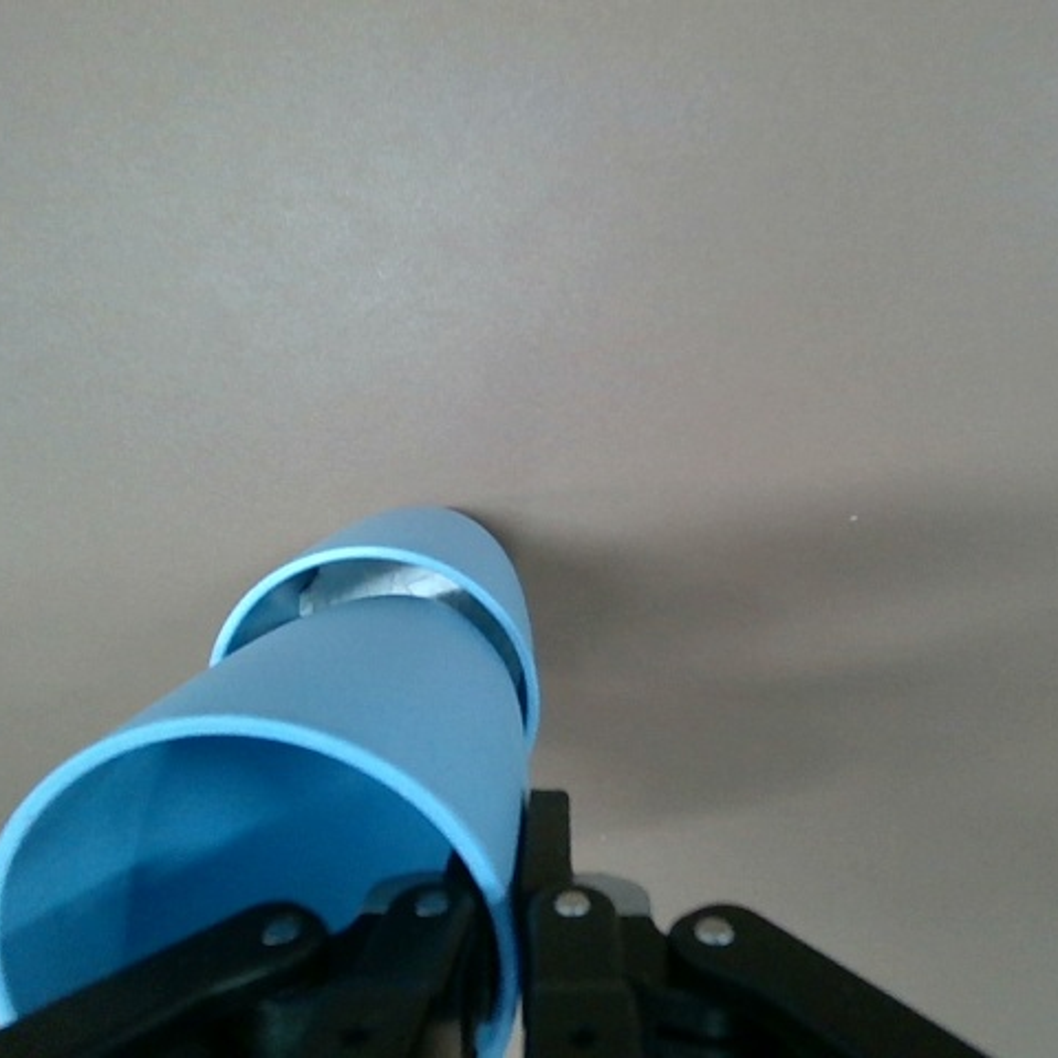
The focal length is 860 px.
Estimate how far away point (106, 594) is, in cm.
31.3
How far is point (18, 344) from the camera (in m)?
0.30
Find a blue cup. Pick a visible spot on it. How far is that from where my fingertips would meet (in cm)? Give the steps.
Where the fingertips would meet: pixel (524, 843), depth ≈ 16.4 cm
Blue cup: pixel (347, 748), depth ≈ 11.8 cm
Forward = object depth − fingertip depth = 11.8 − 16.4 = -4.6 cm
Right of the fingertips ≈ -2.2 cm
Down from the fingertips ≈ -3.0 cm
Straight-line distance = √(forward² + right² + down²) = √((-4.6)² + (-2.2)² + (-3.0)²) = 5.9 cm
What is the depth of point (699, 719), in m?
0.32
